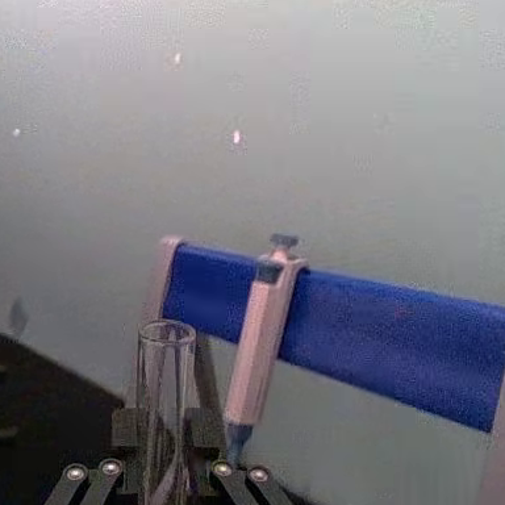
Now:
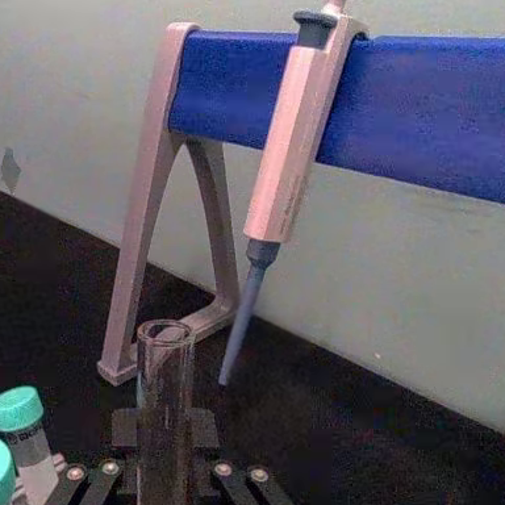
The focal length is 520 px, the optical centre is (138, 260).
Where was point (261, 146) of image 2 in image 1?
[236, 344]
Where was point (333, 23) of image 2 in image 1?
[281, 267]
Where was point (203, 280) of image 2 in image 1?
hidden
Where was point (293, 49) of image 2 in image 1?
[255, 283]
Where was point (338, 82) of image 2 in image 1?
[290, 302]
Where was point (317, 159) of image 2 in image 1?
[278, 358]
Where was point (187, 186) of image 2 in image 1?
hidden
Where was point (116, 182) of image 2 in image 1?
[116, 337]
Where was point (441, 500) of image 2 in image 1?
out of view
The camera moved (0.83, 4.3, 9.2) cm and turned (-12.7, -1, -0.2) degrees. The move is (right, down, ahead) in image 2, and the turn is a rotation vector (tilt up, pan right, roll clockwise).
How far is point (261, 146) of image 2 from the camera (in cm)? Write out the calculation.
In image 1: (236, 344)
Lens distortion: small
Without the rotation = (236, 344) rotated by (12.7, 1, 0.2) degrees = (244, 228)
Disparity in y = 228 - 146 = 82 px
Pixels from centre = 228 - 260 = -32 px
Depth = (focal length * move down - pixels from centre * move ahead) / disparity = (520 * 4.3 - (-32) * 9.2) / 82 = (2236 - (-294.4)) / 82 = 2530.4 / 82 = 30.9 cm
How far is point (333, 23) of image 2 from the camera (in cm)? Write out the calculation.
In image 1: (281, 267)
Lens distortion: small
Without the rotation = (281, 267) rotated by (12.7, 1, 0.2) degrees = (294, 150)
Disparity in y = 150 - 23 = 127 px
Pixels from centre = 150 - 260 = -110 px
Depth = (focal length * move down - pixels from centre * move ahead) / disparity = (520 * 4.3 - (-110) * 9.2) / 127 = (2236 - (-1012)) / 127 = 3248 / 127 = 25.6 cm
